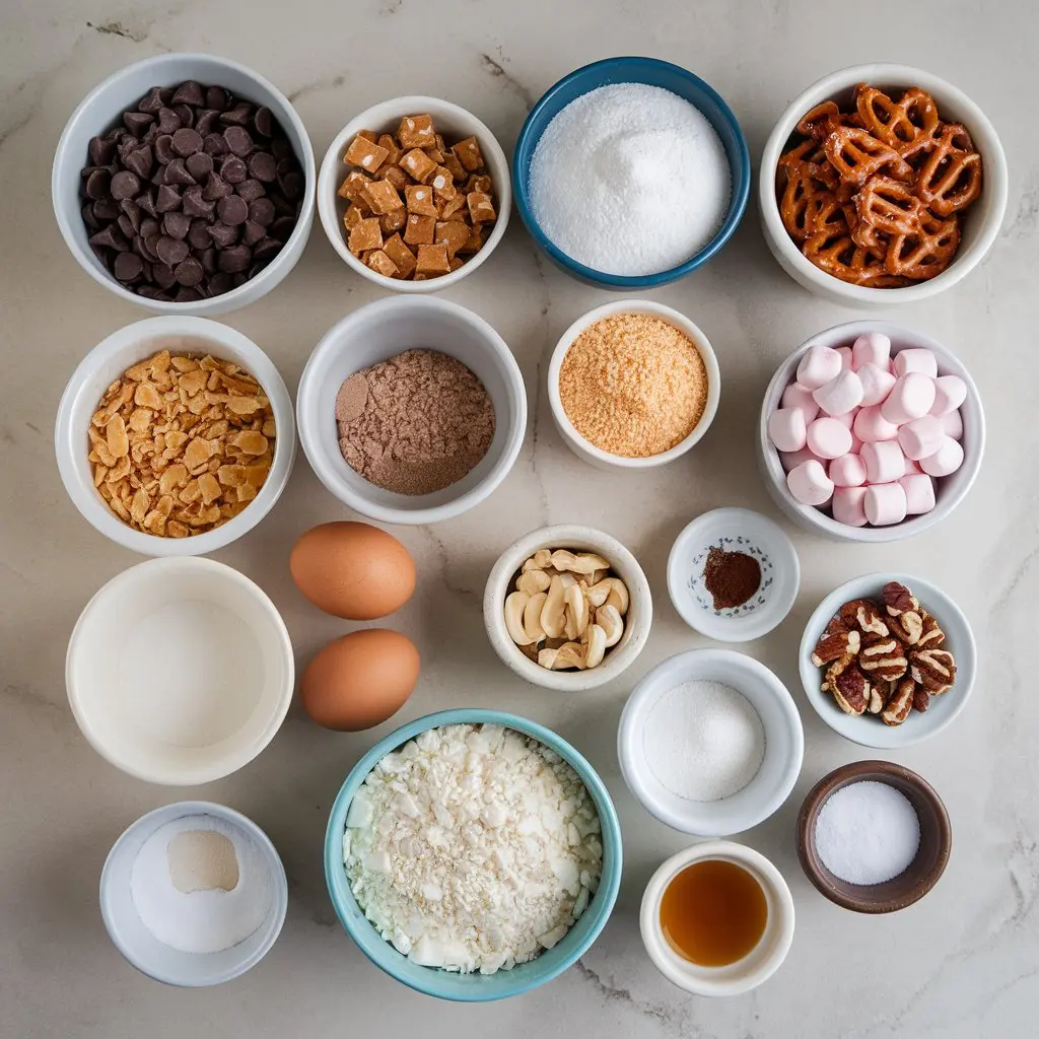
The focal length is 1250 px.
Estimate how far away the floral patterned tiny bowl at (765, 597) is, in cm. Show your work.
Edge pixels: (733, 508), (733, 643)
True size ≈ 6.6 cm
Size in pixels = 643 - 508 = 135 px
Depth = focal length × true size / size in pixels = 1250 × 6.6 / 135 = 61.1 cm
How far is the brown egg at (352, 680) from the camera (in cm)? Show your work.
Edge pixels: (300, 679), (418, 679)
True size ≈ 5.3 cm
Size in pixels = 418 - 300 = 118 px
Depth = focal length × true size / size in pixels = 1250 × 5.3 / 118 = 56.1 cm
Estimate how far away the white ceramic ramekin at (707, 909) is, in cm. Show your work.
Edge pixels: (717, 840), (717, 997)
True size ≈ 7.2 cm
Size in pixels = 997 - 840 = 157 px
Depth = focal length × true size / size in pixels = 1250 × 7.2 / 157 = 57.3 cm
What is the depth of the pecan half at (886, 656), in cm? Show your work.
Edge pixels: (858, 661), (907, 661)
True size ≈ 2.3 cm
Size in pixels = 907 - 858 = 49 px
Depth = focal length × true size / size in pixels = 1250 × 2.3 / 49 = 58.7 cm
